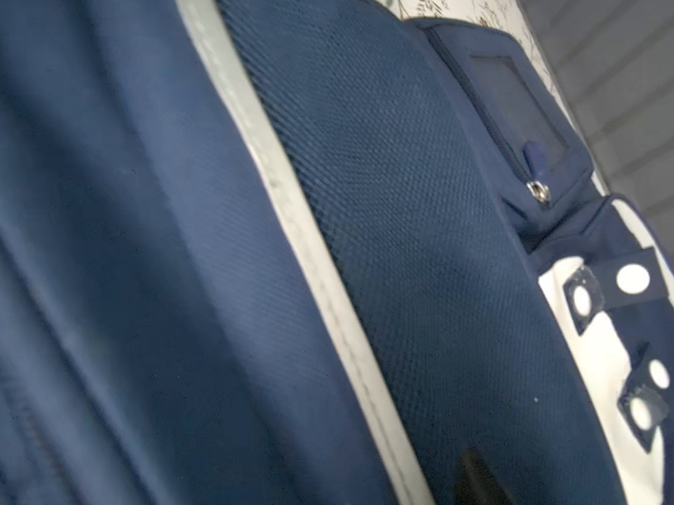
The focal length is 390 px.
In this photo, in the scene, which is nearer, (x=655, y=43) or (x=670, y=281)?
(x=670, y=281)

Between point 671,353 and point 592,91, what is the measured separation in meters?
0.393

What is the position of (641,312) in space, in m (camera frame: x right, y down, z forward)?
(0.191, 0.036, 0.226)

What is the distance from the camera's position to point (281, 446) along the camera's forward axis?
8.5cm

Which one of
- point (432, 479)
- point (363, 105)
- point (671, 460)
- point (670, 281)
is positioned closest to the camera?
point (432, 479)

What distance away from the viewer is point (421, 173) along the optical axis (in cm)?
12.6

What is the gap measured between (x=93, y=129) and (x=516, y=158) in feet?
0.699

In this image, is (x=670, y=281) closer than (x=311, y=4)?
No

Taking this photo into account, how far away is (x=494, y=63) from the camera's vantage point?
0.823ft

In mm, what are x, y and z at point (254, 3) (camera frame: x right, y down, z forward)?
(-19, -57, 97)

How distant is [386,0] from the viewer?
1.334ft

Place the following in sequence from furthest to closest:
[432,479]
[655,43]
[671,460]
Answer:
[655,43] > [671,460] > [432,479]

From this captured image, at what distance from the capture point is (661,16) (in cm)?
40.5

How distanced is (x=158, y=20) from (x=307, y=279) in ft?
0.180

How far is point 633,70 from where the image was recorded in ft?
1.436

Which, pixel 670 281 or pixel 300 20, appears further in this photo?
pixel 670 281

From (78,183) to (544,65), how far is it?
0.578 metres

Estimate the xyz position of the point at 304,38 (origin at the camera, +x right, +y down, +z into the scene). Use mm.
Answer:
(-8, -54, 106)

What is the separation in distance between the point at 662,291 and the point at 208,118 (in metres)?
0.284

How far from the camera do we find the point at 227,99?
0.082 meters

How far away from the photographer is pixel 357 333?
9.1 cm

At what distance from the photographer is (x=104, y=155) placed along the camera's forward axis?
0.246ft
